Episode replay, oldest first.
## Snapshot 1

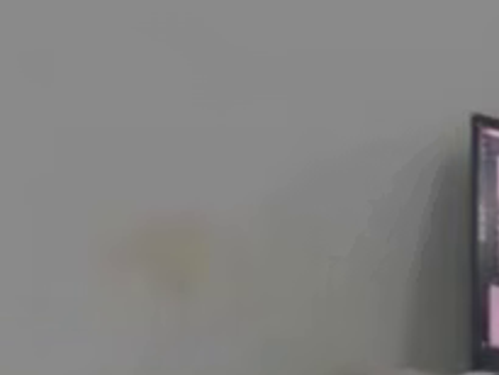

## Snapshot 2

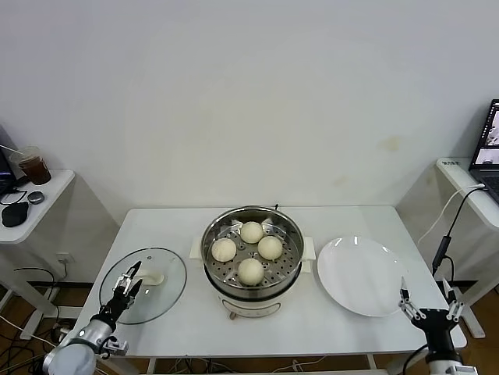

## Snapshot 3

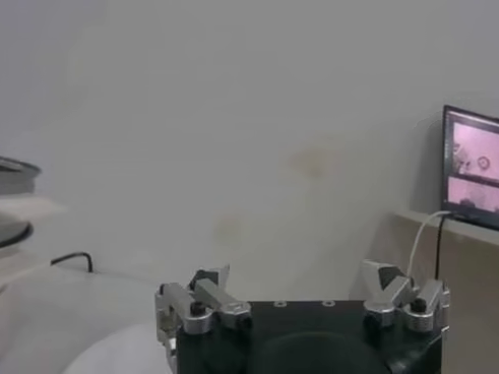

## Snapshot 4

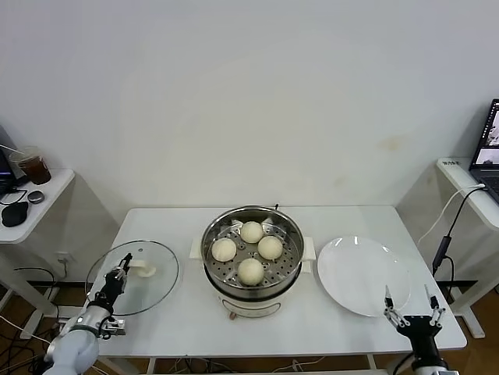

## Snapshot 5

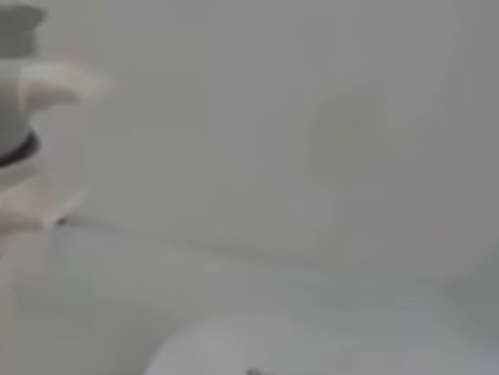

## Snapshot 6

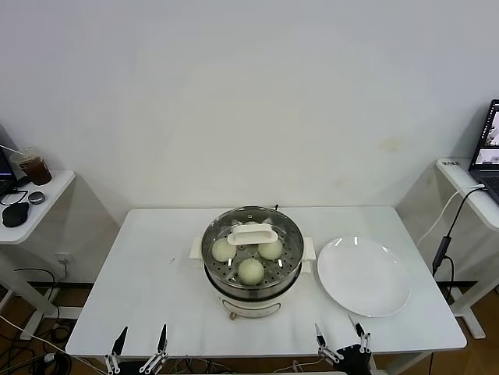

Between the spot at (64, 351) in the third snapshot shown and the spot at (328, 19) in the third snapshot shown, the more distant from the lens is the spot at (328, 19) in the third snapshot shown.
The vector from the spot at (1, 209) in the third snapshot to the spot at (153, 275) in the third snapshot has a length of 0.440 m.
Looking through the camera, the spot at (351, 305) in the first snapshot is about 0.779 m away.
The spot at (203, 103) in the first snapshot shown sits 0.750 m from the camera.
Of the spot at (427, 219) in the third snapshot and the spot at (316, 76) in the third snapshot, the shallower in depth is the spot at (427, 219) in the third snapshot.
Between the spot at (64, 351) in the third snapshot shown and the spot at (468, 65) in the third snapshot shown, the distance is 0.951 m.
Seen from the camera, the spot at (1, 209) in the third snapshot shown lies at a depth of 0.306 m.
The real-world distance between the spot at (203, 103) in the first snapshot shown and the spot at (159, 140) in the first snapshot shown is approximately 0.054 m.
